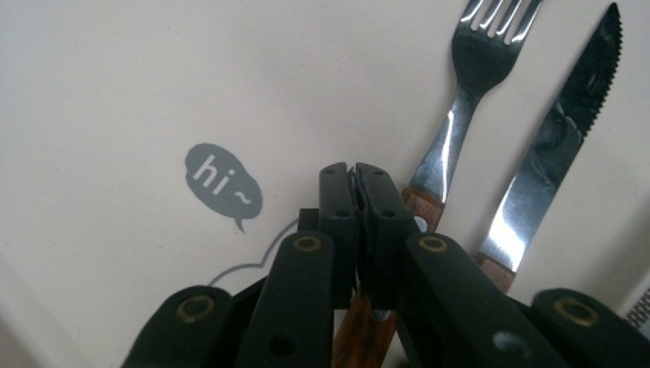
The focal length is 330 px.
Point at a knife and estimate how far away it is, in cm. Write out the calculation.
Pixel: (564, 126)
Edges: (536, 135), (576, 155)
Size in pixels = √((576 - 536)² + (155 - 135)²) = 45 px
Physical size ≈ 1.5 cm
Depth = focal length · physical size / size in pixels = 330 · 1.5 / 45 = 11.0 cm
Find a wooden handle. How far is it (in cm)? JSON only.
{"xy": [497, 272], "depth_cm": 9.9}
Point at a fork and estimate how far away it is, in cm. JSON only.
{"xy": [483, 54], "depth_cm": 11.9}
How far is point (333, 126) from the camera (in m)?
0.116
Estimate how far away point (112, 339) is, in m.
0.105
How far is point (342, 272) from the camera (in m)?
0.073
